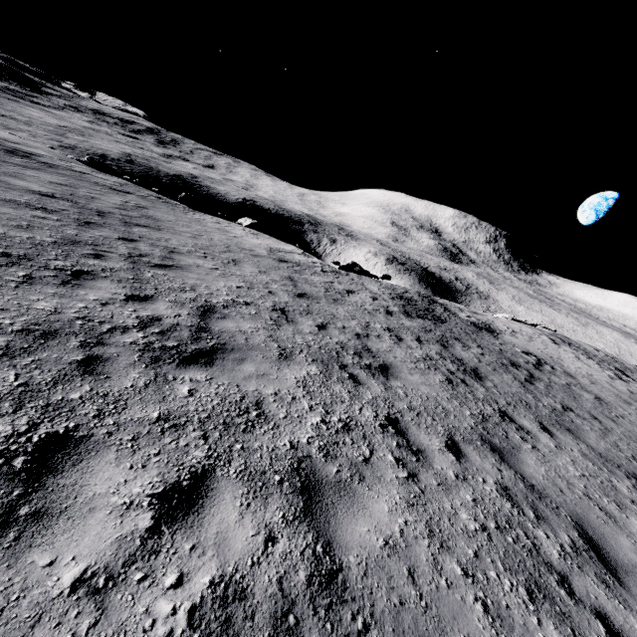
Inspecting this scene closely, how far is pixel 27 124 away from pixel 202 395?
107815mm

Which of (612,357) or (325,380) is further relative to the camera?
(612,357)

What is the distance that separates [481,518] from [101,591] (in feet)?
12.3

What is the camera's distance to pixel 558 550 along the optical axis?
3.74 meters

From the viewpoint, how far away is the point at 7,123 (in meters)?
68.4

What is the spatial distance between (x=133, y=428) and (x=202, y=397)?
0.89 metres

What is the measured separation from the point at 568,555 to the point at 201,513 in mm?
4240

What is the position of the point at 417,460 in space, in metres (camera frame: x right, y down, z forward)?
(1.33, 1.90, 4.28)

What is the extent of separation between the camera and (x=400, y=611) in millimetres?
2340

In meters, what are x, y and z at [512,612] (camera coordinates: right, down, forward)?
(1.65, 2.51, 2.71)

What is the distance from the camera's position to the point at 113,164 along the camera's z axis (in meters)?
75.3

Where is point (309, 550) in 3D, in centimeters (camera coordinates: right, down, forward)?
(-7, 182, 249)

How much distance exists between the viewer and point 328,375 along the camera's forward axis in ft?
18.7

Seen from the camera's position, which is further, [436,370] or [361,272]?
[361,272]

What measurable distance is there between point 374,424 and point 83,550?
11.8 feet

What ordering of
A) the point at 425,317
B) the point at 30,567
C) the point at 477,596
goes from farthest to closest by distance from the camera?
the point at 425,317, the point at 477,596, the point at 30,567

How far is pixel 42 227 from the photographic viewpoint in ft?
22.2

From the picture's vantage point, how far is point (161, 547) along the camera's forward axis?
6.93ft

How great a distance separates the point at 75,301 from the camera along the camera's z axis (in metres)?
4.59

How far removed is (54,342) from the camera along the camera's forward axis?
358 centimetres

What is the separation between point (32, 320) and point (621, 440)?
13381 millimetres

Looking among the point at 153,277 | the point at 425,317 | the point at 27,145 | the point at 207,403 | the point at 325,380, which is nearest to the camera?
the point at 207,403

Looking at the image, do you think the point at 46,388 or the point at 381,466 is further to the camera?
the point at 381,466
